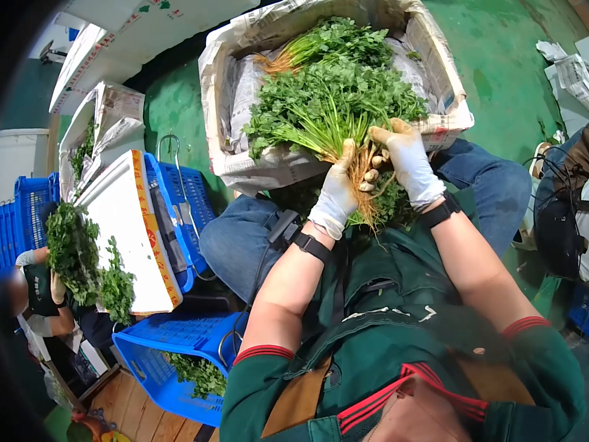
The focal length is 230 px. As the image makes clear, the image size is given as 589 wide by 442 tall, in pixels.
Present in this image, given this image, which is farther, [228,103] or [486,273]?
[228,103]

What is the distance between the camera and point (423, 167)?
0.873 feet

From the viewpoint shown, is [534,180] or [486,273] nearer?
[486,273]

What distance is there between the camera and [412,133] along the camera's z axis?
279mm

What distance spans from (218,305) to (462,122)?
55.83 inches

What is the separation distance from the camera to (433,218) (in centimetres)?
27.9

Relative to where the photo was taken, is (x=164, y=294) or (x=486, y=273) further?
(x=164, y=294)

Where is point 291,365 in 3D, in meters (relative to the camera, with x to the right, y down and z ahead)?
(-0.008, 0.145, 0.196)

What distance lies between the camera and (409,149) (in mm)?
270

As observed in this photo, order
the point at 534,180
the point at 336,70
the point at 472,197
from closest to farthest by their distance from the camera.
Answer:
the point at 472,197 < the point at 336,70 < the point at 534,180

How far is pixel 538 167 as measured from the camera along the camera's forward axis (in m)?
0.477

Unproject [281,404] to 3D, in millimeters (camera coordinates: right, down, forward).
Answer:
(-19, 159, 151)

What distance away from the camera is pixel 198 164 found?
85.7 cm

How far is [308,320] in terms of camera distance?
0.378 metres

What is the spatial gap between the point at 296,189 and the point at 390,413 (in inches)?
27.15

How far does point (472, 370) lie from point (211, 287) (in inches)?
34.81

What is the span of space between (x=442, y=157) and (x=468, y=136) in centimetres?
21.8

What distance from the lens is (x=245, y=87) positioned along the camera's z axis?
523mm

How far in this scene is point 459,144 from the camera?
0.495 meters

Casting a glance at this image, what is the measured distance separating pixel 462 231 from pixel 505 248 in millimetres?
169

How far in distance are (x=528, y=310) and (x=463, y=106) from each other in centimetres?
43.2

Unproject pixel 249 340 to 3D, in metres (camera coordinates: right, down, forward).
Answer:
(-0.061, 0.149, 0.255)

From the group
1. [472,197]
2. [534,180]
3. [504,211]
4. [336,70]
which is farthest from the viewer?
[534,180]
